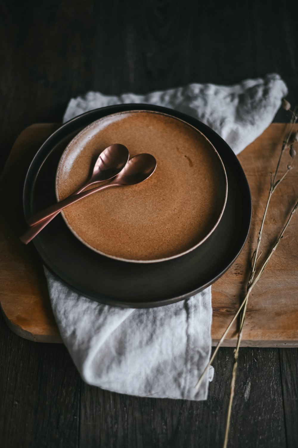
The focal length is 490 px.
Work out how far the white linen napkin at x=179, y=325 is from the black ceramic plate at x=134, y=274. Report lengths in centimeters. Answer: About 8.0 centimeters.
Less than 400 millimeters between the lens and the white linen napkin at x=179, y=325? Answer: No.
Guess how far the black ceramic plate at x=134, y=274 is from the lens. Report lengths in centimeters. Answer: About 56.2 centimeters.
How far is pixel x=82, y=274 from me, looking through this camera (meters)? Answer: About 0.563 meters.
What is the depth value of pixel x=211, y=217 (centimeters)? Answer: About 57.8 centimeters.
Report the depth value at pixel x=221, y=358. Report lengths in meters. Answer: About 0.630 meters.
